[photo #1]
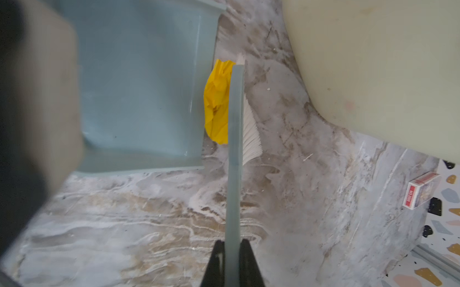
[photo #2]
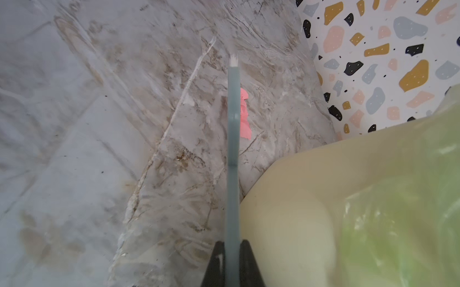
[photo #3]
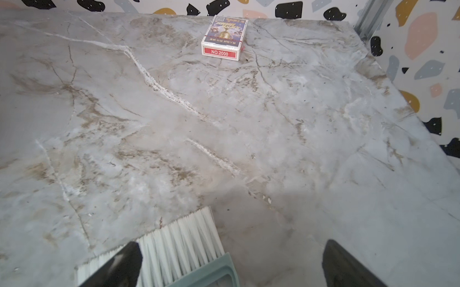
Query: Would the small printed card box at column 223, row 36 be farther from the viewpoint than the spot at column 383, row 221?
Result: yes
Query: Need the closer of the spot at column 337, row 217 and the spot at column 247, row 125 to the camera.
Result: the spot at column 337, row 217
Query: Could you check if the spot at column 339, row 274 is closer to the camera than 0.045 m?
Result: no
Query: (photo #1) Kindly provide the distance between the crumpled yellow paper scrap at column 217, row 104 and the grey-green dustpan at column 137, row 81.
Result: about 0.066 m
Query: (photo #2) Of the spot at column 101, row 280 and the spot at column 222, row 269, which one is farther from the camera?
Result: the spot at column 101, row 280
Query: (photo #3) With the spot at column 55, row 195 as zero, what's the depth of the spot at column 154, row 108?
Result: about 0.062 m
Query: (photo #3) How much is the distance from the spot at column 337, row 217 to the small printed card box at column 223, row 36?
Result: about 0.273 m
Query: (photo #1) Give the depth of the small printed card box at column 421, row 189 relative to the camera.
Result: about 0.399 m
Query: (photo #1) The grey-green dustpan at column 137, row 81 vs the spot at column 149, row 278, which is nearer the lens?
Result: the grey-green dustpan at column 137, row 81
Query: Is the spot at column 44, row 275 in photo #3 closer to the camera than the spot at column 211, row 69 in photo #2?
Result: yes
